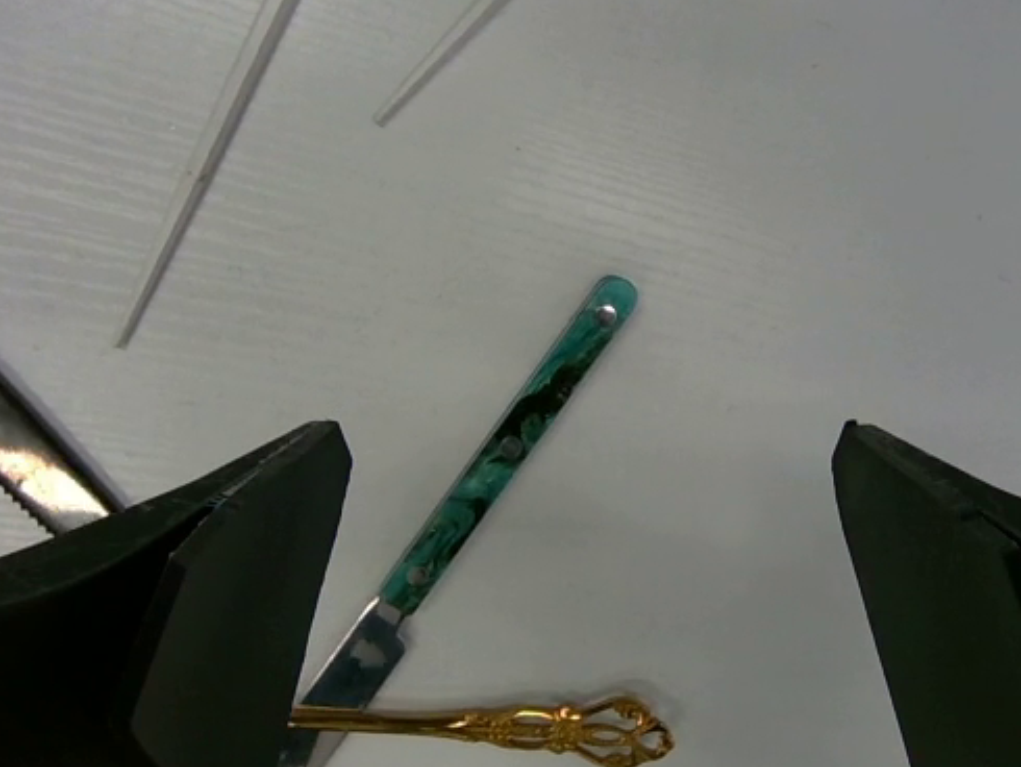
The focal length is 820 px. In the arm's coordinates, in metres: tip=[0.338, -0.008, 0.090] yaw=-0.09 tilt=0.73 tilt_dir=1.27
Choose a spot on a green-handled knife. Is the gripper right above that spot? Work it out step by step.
Green-handled knife: at (513, 438)
Where the gripper would land: (530, 353)
Offset right in the picture ≈ -0.005 m
Offset up in the picture ≈ -0.024 m
Picture right, in the arm's axes = (cos(yaw), sin(yaw)) = (cos(-0.09), sin(-0.09)) = (0.996, -0.090)
Picture up, in the arm's axes = (-sin(yaw), cos(yaw)) = (0.090, 0.996)
Move = offset right × picture right + offset up × picture up = -0.005 × (0.996, -0.090) + (-0.024) × (0.090, 0.996) = (-0.007, -0.023) m
New position = tip + move = (0.338, -0.008) + (-0.007, -0.023) = (0.331, -0.031) m
Length of the move = √((-0.007)² + (-0.023)²) = 0.024 m
Lined up (within 0.02 m)? 0.024 ≥ 0.02, so no
